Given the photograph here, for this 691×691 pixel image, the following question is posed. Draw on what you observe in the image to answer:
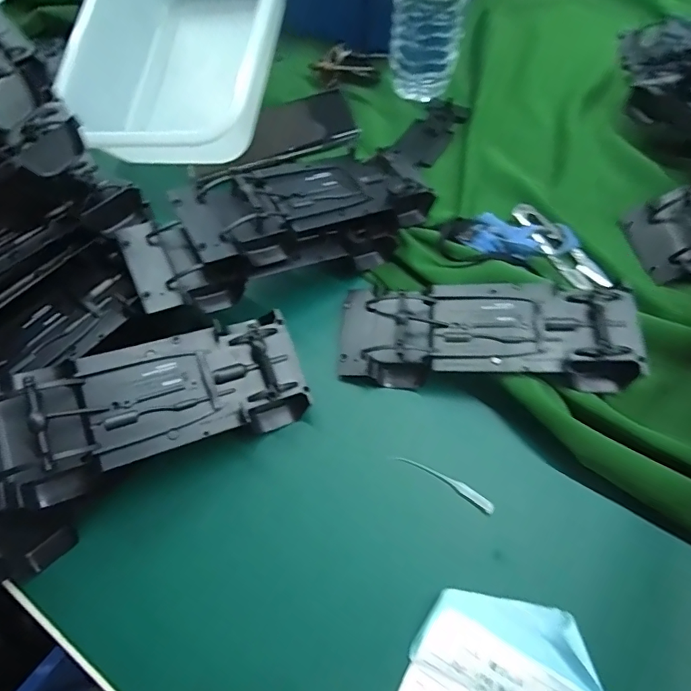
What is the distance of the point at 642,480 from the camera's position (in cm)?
27.1

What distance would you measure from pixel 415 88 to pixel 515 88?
0.333 ft

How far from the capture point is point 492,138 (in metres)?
0.434

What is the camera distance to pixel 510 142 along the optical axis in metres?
0.436

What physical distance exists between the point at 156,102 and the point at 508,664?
20.53 inches

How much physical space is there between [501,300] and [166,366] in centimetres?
22.6

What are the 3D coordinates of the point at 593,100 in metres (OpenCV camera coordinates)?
(0.251, -0.248, 0.470)

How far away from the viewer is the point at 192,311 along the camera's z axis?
0.308 m

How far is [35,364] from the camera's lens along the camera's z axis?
0.938 ft

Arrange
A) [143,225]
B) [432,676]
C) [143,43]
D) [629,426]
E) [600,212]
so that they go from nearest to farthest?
[432,676], [629,426], [143,225], [600,212], [143,43]

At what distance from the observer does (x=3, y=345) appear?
287 mm

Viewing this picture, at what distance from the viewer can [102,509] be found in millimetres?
280

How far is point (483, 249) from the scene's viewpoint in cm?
34.9

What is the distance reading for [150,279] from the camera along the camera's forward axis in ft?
0.996

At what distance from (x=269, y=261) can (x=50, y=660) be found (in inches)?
26.23

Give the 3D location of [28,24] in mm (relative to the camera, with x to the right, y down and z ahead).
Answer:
(-339, -343, 497)

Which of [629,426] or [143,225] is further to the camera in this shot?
[143,225]

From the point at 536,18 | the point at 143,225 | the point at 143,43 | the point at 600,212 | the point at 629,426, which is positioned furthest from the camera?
the point at 536,18

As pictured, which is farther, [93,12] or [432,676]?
[93,12]

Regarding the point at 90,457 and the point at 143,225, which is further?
the point at 143,225

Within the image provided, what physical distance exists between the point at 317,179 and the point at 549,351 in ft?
0.676

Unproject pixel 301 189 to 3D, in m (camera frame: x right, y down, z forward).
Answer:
(-0.032, -0.114, 0.341)

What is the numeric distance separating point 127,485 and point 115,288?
0.436 ft
